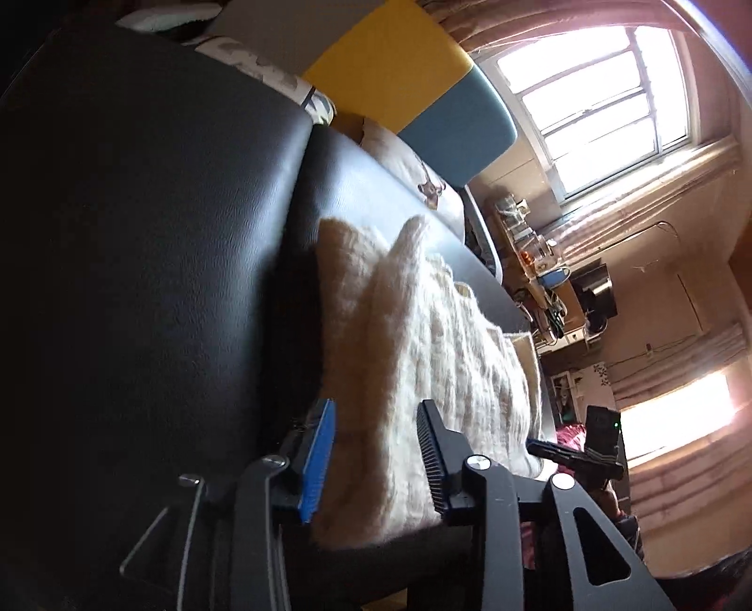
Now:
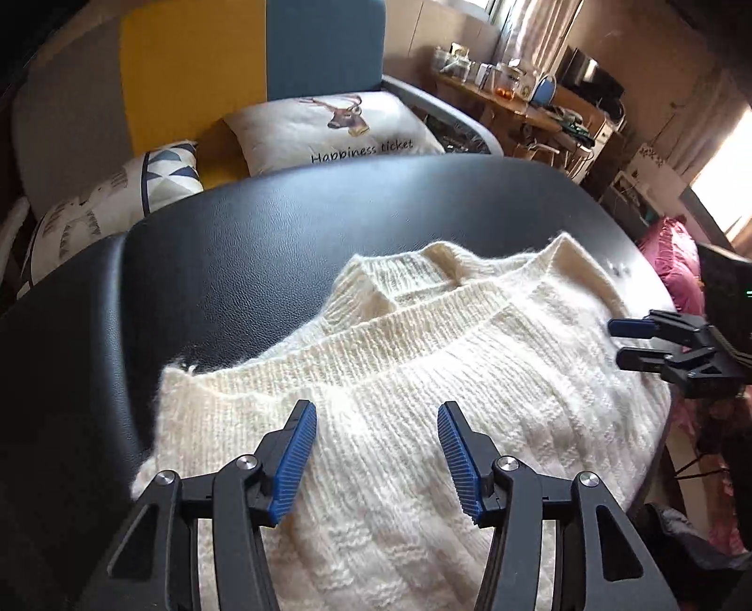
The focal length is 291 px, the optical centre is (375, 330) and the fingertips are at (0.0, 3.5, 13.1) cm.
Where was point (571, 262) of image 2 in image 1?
[525, 353]
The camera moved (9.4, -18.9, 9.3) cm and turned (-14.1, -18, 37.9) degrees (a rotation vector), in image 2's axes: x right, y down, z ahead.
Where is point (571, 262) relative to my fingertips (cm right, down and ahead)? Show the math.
Same point in image 1: (525, 353)
Lens distortion: large, but it has little effect on this depth
Without the rotation = (525, 353) rotated by (14.1, 18, -37.9) degrees = (624, 116)
Parallax in y = 116 - 262 = -146 px
Pixels from centre = 116 - 330 = -214 px
Depth = (focal length × move down - pixels from centre × move ahead) / parallax = (291 × (-18.9) - (-214) × 9.3) / (-146) = (-5499.9 - (-1990.2)) / (-146) = -3509.7 / (-146) = 24.0 cm
Right of the camera ≈ 19.8 cm
Down from the camera ≈ -6.9 cm
From the fingertips = (right, down, depth) - fingertips = (19.8, -6.9, 24.0) - (0.0, 3.5, 13.1) = (19.8, -10.4, 10.9) cm
Would the fingertips close on that exact spot? no
